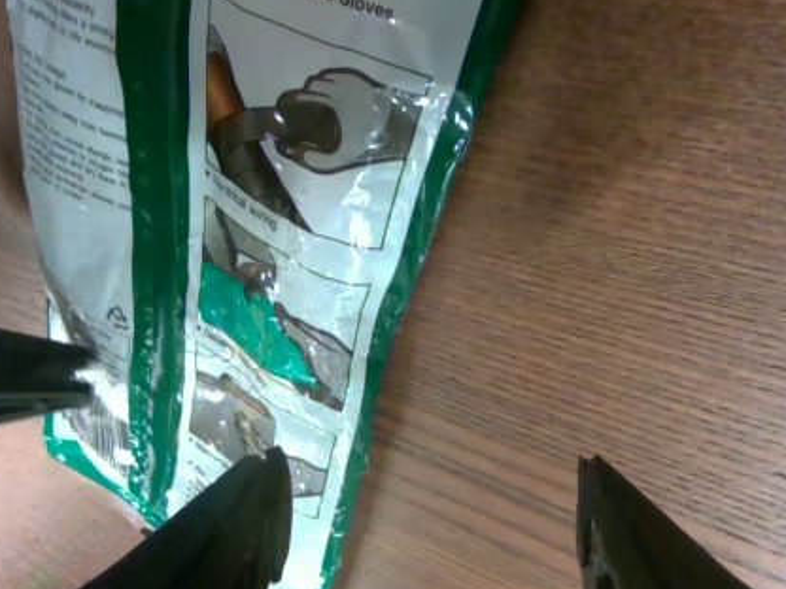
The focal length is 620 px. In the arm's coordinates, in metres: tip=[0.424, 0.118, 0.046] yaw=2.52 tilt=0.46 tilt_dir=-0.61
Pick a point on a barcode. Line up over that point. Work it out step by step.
Barcode: at (104, 431)
Spot straight below the gripper: (525, 333)
Gap right in the image: about -0.148 m
Gap up in the image: about -0.075 m
Image right, in the arm's axes = (cos(yaw), sin(yaw)) = (cos(2.52), sin(2.52)) = (-0.813, 0.582)
Image up, in the arm's axes = (-sin(yaw), cos(yaw)) = (-0.582, -0.813)
Move = gap right * image right + gap up * image up = -0.148 * (-0.813, 0.582) + (-0.075) * (-0.582, -0.813) = (0.164, -0.025) m
New position = tip + move = (0.424, 0.118) + (0.164, -0.025) = (0.588, 0.093) m
Distance to move = sqrt(0.164^2 + (-0.025)^2) = 0.166 m
Already lined up (within 0.02 m)? 0.166 >= 0.02, so no
